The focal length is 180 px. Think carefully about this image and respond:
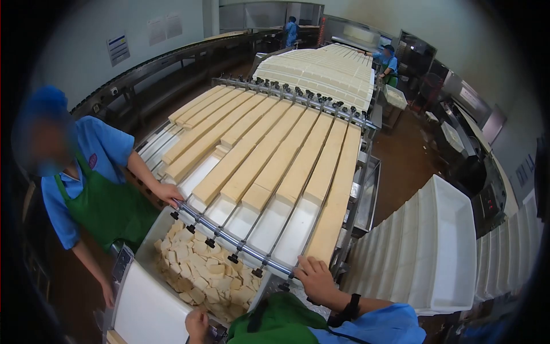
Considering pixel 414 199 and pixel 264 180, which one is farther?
pixel 414 199

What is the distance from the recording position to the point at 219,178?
65.5 centimetres

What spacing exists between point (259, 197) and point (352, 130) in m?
0.64

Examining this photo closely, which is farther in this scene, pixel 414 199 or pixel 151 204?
pixel 414 199

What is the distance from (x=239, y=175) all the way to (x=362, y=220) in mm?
1674

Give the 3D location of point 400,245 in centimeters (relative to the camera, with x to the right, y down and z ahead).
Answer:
(64.2, 36.2, 73.4)

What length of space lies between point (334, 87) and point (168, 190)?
145.6 centimetres

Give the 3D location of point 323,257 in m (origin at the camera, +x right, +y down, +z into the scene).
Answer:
(0.128, 0.241, 0.485)

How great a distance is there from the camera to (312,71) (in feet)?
4.59

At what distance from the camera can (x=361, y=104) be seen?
4.220 feet

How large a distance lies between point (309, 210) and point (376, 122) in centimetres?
111.6

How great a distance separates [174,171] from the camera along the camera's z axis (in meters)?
0.67

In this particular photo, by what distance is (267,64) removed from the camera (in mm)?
1507

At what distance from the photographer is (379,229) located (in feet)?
3.62

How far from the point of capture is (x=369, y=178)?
7.267ft

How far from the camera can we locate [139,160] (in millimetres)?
567

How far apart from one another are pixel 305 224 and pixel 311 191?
125 mm

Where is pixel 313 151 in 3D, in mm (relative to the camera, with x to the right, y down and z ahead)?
(143, -117, 764)

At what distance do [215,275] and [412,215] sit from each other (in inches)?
40.64

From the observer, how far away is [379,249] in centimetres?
96.2
